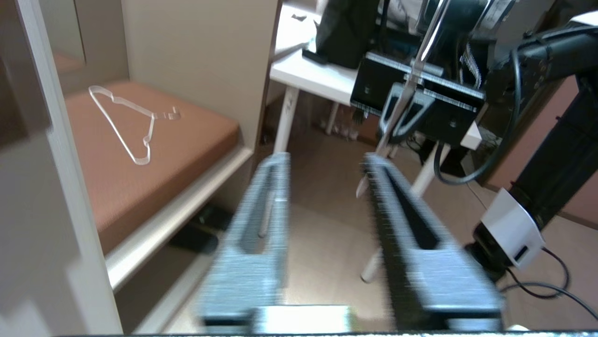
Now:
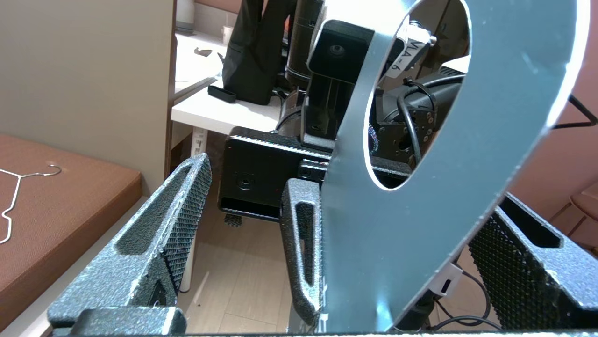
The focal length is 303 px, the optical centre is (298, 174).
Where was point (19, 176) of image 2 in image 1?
[152, 117]
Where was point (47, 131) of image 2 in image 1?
[171, 83]
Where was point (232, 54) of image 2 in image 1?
[327, 20]
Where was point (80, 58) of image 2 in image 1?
[202, 20]
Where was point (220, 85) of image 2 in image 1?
[313, 49]
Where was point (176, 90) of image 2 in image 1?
[276, 51]
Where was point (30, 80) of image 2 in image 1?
[164, 39]
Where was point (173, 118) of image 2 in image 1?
[272, 76]
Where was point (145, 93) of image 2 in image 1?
[251, 52]
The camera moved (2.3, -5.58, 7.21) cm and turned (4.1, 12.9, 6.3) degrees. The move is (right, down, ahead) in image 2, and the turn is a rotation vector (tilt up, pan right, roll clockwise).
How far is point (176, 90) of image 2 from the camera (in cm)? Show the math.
Match in image 1: (276, 51)
Lens distortion: small
Without the rotation = (276, 51) rotated by (-4.1, -12.9, -6.3) degrees = (194, 77)
Disparity in x = 194 - 176 = 18 px
Pixels from centre = 194 - 298 = -104 px
Depth = (focal length * move right - pixels from centre * move ahead) / disparity = (303 * 2.3 - (-104) * 7.21) / 18 = (696.9 - (-749.84)) / 18 = 1446.74 / 18 = 80.4 cm
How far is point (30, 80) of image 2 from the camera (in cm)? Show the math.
Match in image 1: (164, 39)
Lens distortion: small
Without the rotation = (164, 39) rotated by (-4.1, -12.9, -6.3) degrees = (62, 68)
Disparity in x = 62 - 30 = 32 px
Pixels from centre = 62 - 298 = -236 px
Depth = (focal length * move right - pixels from centre * move ahead) / disparity = (303 * 2.3 - (-236) * 7.21) / 32 = (696.9 - (-1701.56)) / 32 = 2398.46 / 32 = 75.0 cm
